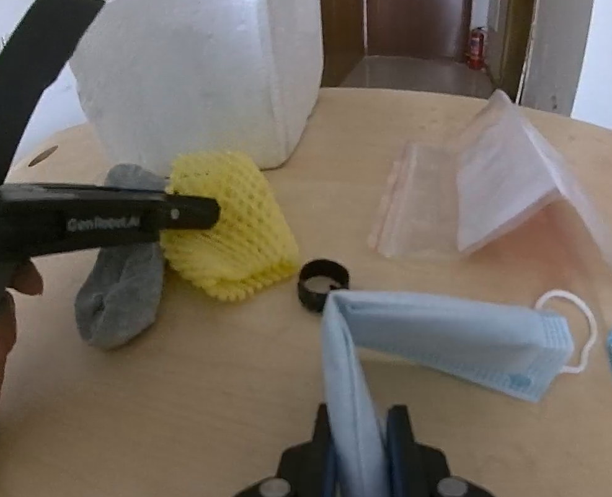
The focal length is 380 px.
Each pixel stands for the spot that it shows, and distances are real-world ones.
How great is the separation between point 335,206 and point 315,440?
16.7 cm

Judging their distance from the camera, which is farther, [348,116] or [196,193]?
[348,116]

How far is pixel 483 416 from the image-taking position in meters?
0.12

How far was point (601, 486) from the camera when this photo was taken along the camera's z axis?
0.09m

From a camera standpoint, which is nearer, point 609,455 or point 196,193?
point 609,455

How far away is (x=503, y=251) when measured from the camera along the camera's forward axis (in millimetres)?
189

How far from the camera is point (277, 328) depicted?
0.553ft

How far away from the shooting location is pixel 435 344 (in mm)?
118

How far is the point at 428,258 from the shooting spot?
191mm

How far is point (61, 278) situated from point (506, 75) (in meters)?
2.96

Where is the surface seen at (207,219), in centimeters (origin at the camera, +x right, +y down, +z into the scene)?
(-4.7, -1.5, 17.6)

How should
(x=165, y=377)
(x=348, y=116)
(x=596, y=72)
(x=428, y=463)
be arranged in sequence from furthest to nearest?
(x=596, y=72) → (x=348, y=116) → (x=165, y=377) → (x=428, y=463)

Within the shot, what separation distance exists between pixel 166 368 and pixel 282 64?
207 mm

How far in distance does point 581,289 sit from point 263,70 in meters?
0.23

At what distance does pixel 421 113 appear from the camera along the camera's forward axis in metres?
0.35

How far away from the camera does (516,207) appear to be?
0.15 metres

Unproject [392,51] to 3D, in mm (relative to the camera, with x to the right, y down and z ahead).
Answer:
(783, -2034, 3425)

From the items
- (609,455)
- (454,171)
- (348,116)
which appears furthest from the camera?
(348,116)

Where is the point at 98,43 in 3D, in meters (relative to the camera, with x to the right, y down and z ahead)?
(-0.158, -0.158, 0.222)

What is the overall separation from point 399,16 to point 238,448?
12.933 feet

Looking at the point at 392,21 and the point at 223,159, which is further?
the point at 392,21

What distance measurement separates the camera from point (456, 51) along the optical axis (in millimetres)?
3217

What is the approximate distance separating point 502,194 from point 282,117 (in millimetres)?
159
